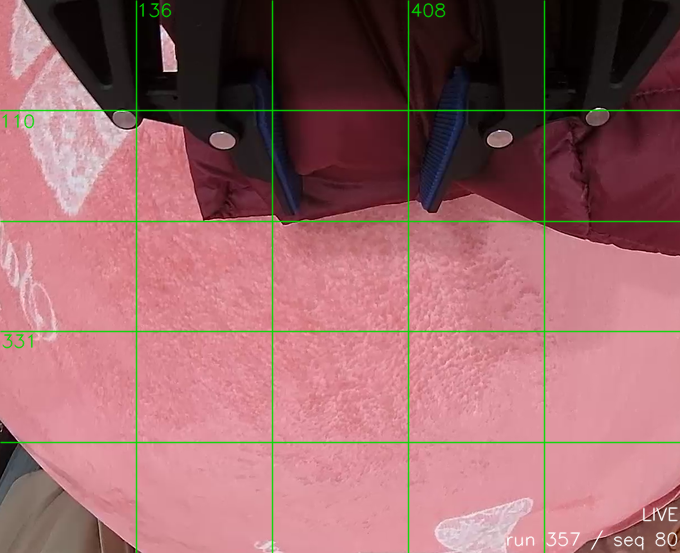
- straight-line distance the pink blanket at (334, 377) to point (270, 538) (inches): 10.1
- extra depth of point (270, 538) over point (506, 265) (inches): 5.2
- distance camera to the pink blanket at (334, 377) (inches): 7.2
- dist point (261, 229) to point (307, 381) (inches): 3.5
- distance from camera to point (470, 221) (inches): 5.6
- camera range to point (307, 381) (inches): 7.3
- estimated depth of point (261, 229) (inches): 5.9
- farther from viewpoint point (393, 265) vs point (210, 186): point (393, 265)
